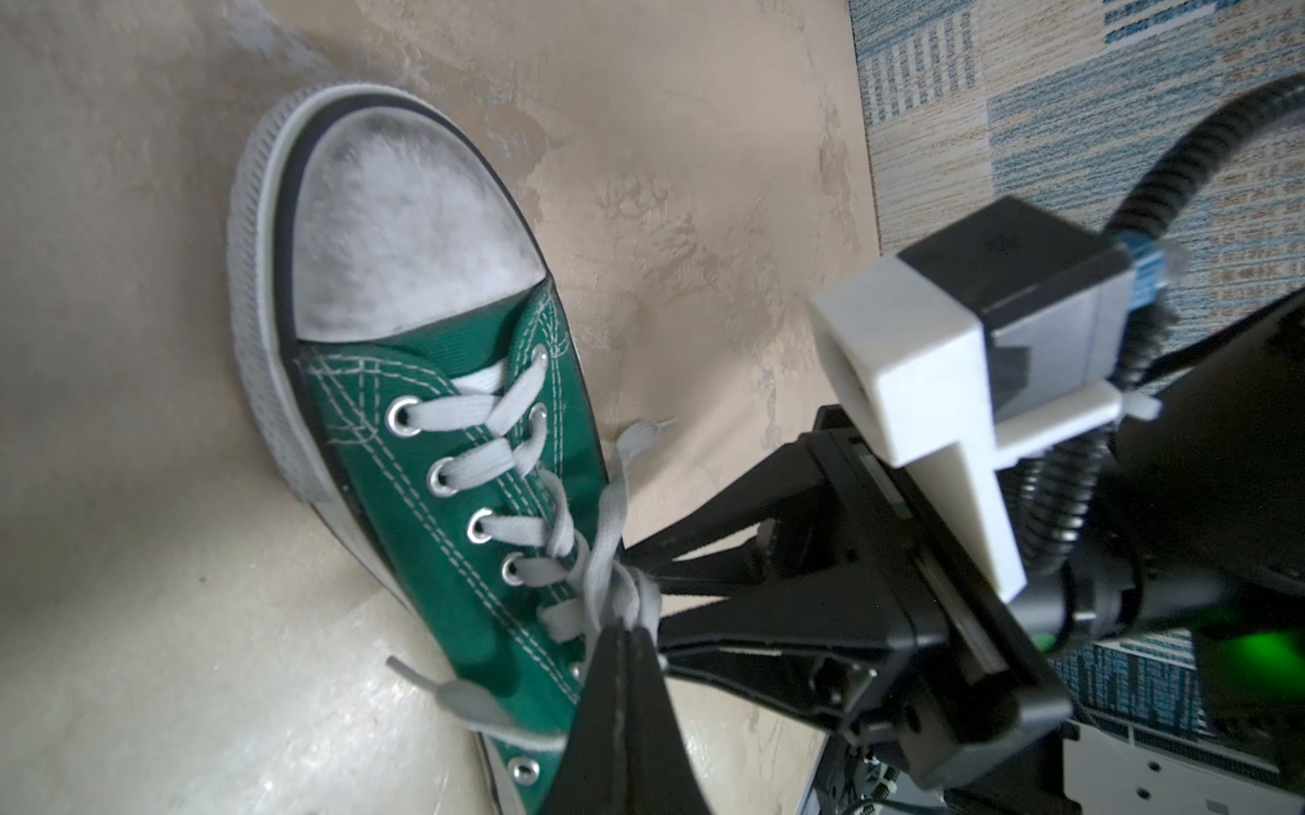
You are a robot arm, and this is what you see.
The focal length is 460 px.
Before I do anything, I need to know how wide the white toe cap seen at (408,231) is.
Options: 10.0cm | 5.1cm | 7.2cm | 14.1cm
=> 5.1cm
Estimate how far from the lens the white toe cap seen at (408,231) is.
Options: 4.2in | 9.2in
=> 4.2in
